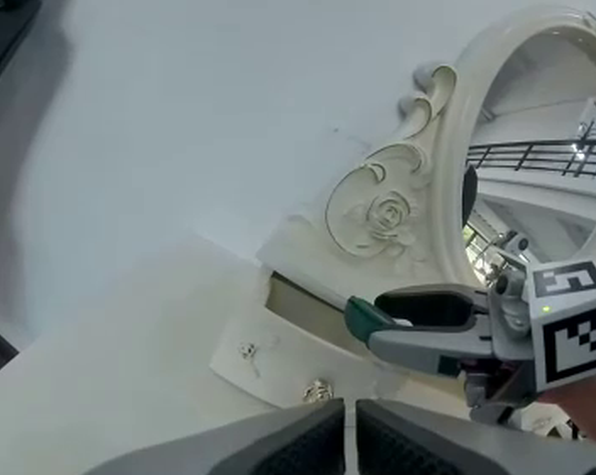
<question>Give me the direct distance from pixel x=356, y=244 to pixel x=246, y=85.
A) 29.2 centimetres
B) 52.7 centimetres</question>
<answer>A)</answer>
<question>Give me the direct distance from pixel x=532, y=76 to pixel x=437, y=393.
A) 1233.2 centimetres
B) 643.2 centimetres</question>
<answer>B)</answer>
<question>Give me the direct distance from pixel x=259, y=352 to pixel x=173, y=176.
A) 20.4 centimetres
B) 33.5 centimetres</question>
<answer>B)</answer>
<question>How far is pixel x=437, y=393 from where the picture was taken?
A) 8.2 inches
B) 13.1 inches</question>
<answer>B)</answer>
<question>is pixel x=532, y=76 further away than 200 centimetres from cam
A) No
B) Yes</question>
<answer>B)</answer>
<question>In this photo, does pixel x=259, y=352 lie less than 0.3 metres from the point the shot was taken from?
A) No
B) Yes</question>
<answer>B)</answer>
